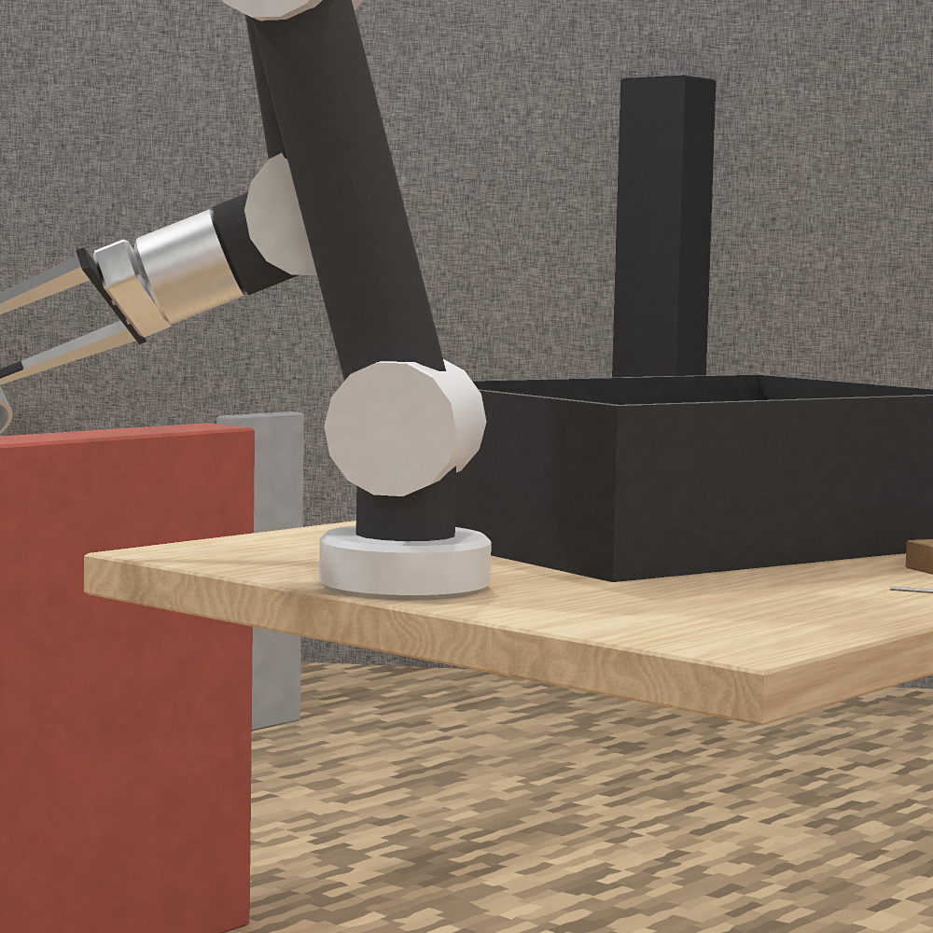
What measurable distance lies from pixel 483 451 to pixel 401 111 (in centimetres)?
321.6

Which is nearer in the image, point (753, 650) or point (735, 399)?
point (753, 650)

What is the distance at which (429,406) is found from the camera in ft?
4.166

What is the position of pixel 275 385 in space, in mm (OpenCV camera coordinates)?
(-443, -187, 4690)

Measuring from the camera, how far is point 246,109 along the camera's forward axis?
4.633m

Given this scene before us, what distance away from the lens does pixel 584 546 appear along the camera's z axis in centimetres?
139.3

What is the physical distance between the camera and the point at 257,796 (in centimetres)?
356.5

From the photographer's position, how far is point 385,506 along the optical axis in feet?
4.254

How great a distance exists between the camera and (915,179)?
448.9 centimetres

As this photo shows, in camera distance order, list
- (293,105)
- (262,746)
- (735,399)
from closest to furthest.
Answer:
1. (293,105)
2. (735,399)
3. (262,746)

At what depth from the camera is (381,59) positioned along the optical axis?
4589 millimetres

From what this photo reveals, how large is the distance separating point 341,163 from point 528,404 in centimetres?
24.8

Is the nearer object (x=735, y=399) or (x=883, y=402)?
(x=883, y=402)

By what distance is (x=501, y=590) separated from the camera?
1.328 m

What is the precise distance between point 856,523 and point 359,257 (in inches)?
17.91

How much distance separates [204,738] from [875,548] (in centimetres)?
146.2

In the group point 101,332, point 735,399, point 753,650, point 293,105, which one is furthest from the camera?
point 735,399

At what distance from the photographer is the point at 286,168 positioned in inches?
52.74

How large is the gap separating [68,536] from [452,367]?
4.368ft

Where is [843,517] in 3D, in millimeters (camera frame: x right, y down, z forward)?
(279, 38, 1496)

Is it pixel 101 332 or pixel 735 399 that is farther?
pixel 735 399

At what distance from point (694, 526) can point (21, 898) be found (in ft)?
4.770

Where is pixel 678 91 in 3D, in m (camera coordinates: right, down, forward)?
(0.466, -0.823, 4.436)
